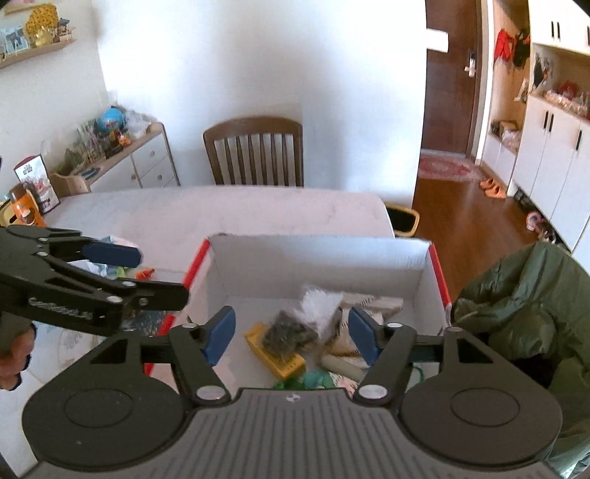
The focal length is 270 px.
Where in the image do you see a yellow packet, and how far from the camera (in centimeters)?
(275, 354), 28.3 centimeters

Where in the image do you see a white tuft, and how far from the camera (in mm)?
(319, 300), 324 mm

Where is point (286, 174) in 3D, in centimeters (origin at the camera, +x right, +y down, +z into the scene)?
(-2.9, -33.3, 123.9)

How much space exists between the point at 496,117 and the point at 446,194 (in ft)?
3.85

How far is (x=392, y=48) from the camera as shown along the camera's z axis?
0.88 meters

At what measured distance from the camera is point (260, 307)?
38.2 cm

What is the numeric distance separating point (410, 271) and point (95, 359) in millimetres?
339

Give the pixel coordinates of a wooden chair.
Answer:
[254,151]

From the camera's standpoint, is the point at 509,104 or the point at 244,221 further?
the point at 509,104

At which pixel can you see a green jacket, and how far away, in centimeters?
(524,306), 42.0 centimeters

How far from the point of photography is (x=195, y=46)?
3.186 ft

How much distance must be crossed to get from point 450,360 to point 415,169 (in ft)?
4.47

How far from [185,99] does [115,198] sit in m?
0.73

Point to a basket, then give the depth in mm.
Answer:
(404, 219), 1300 mm

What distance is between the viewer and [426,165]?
93.62 inches

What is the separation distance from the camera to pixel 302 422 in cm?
4.7

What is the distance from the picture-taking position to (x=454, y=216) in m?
1.77

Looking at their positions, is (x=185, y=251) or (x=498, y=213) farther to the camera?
(x=498, y=213)

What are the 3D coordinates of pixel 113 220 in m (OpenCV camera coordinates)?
(-0.479, -0.070, 0.622)

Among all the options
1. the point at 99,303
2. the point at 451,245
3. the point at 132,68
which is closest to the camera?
the point at 99,303

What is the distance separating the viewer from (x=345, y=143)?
1.22 meters

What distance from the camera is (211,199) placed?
633 mm
